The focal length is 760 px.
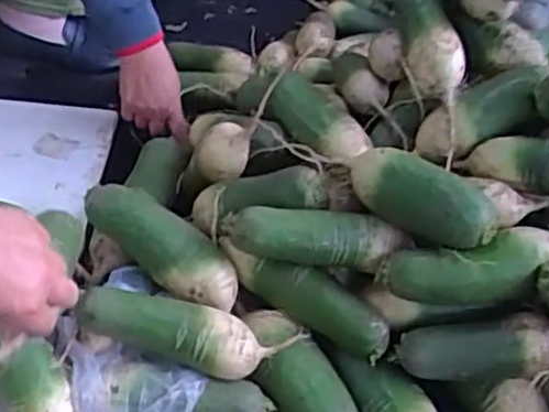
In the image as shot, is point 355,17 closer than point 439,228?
No

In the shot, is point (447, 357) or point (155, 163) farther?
point (155, 163)

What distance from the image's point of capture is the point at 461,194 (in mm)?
692

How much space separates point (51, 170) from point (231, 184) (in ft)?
0.923

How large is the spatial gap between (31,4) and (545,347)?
819mm

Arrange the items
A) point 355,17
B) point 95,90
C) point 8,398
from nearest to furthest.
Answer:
point 8,398 < point 95,90 < point 355,17

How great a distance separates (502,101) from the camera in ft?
2.576

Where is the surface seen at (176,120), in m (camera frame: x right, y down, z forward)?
(-0.128, -0.111, 0.988)

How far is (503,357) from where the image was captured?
70.3 centimetres

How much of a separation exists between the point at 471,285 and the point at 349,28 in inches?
28.78

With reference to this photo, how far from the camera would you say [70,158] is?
3.221 ft

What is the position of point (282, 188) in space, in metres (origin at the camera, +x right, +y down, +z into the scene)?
(0.008, -0.017, 0.761)

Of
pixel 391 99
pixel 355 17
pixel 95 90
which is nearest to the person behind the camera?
pixel 391 99

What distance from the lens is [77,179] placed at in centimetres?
95.3

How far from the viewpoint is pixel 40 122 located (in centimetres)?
103.3

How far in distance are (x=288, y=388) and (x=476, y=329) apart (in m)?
0.185

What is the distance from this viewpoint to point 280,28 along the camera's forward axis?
51.50 inches

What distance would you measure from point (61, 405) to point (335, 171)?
0.353 m

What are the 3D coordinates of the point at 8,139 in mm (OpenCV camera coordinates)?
(-354, -89, 996)

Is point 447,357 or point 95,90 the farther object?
point 95,90

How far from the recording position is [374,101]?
875 millimetres

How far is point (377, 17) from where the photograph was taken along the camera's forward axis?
4.215 ft

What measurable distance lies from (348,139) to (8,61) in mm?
624
